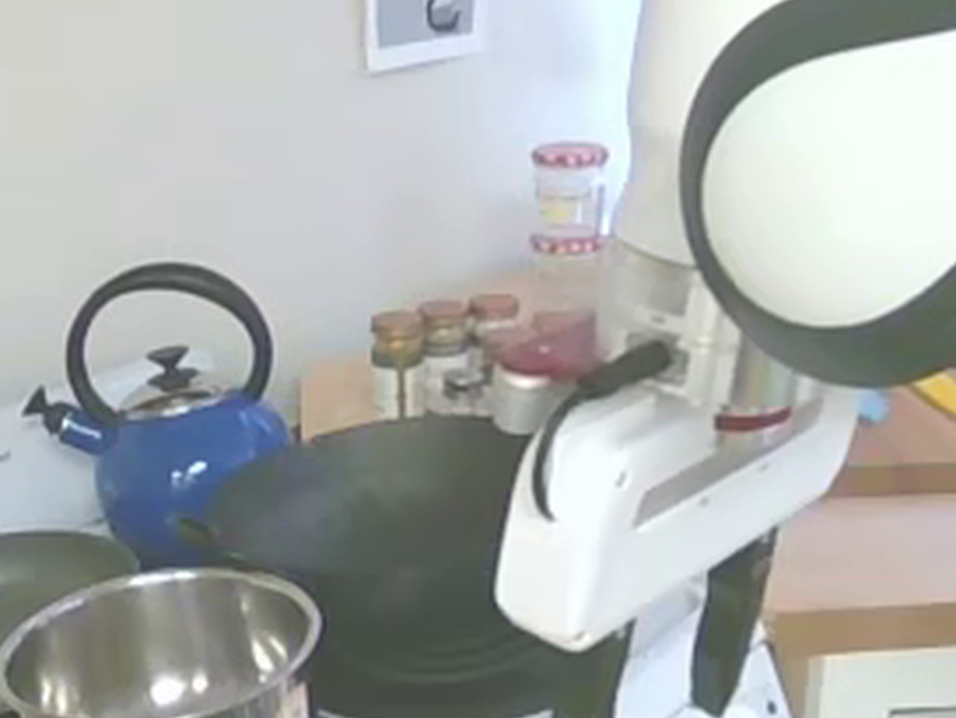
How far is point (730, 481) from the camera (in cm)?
51.5
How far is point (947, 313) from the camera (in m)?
0.328
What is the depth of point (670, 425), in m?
0.470
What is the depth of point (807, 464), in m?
0.557
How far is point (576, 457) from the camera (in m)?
0.456
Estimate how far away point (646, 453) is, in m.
0.463
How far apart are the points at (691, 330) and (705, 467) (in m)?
0.060
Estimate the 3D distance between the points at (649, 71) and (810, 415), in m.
0.171
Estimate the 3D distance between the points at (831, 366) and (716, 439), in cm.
14.1
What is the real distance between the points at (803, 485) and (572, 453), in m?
0.156
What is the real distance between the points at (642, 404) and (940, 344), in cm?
14.2
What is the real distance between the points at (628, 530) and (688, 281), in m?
0.087
